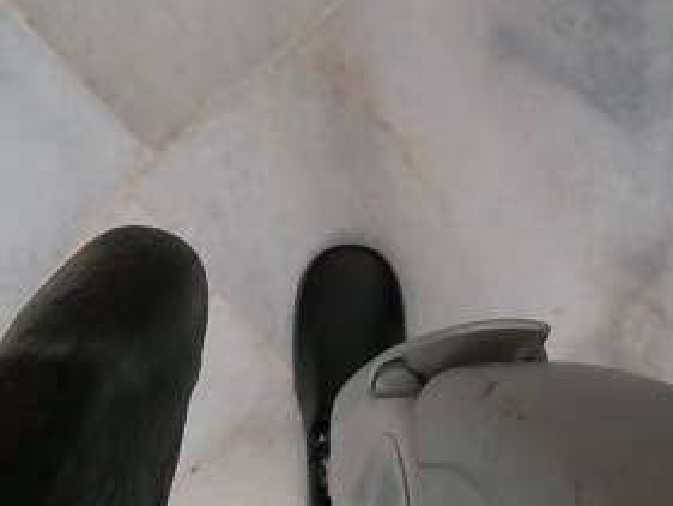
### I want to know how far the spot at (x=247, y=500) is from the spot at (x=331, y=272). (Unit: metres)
0.155 metres

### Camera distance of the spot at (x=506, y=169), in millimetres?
627 millimetres

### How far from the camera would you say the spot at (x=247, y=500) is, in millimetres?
625 millimetres

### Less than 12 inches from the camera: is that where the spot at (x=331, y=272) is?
no

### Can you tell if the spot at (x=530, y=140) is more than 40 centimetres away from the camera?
yes

